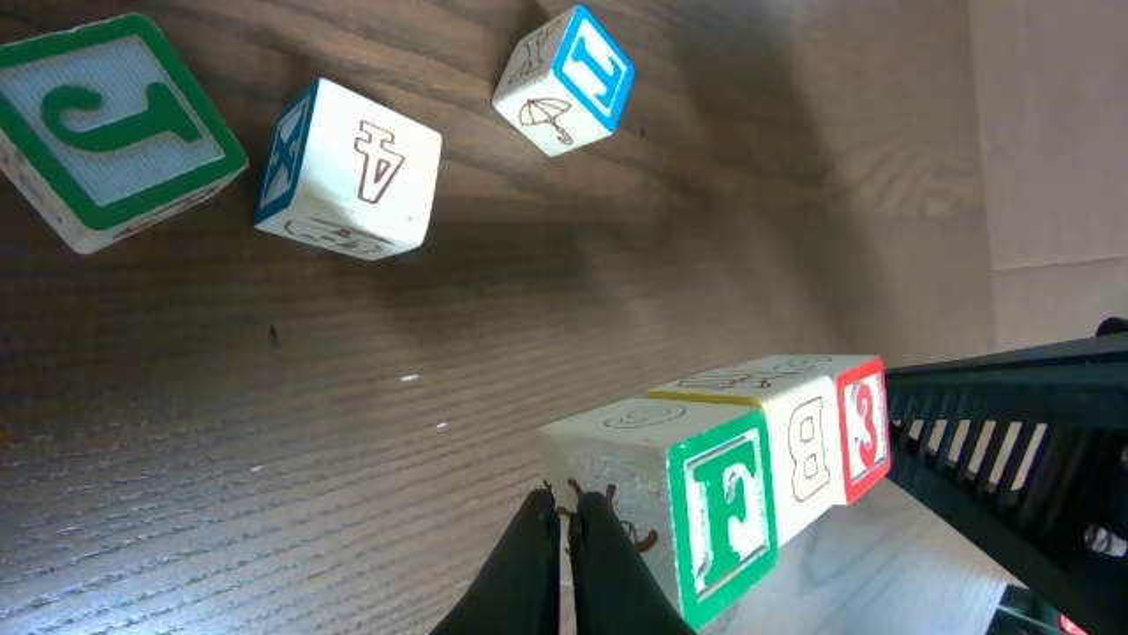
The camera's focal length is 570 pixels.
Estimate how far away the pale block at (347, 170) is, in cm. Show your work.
Actual size ≈ 3.7 cm
Edge pixels: (273, 149), (432, 195)
Size in the image = sqrt((432 - 273)^2 + (195 - 149)^2) = 166 px
Depth = focal length * actual size / size in the image = 570 * 3.7 / 166 = 12.7 cm
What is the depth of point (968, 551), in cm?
58.2
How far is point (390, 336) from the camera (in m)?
0.160
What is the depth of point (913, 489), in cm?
15.0
